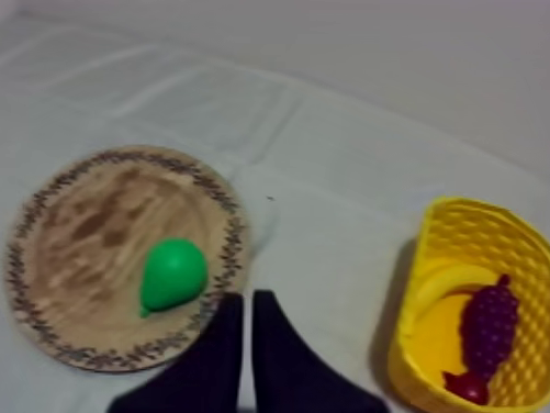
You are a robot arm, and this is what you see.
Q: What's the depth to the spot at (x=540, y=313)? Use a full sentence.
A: In this image, the depth of the spot at (x=540, y=313) is roughly 39.1 cm.
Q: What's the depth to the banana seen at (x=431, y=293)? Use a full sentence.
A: In this image, the depth of the banana seen at (x=431, y=293) is roughly 43.8 cm.
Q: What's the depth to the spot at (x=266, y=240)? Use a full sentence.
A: In this image, the depth of the spot at (x=266, y=240) is roughly 49.2 cm.
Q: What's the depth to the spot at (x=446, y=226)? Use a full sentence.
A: In this image, the depth of the spot at (x=446, y=226) is roughly 44.9 cm.
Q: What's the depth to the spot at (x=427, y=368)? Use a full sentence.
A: In this image, the depth of the spot at (x=427, y=368) is roughly 41.0 cm.
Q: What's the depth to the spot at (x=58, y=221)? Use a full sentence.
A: In this image, the depth of the spot at (x=58, y=221) is roughly 48.0 cm.
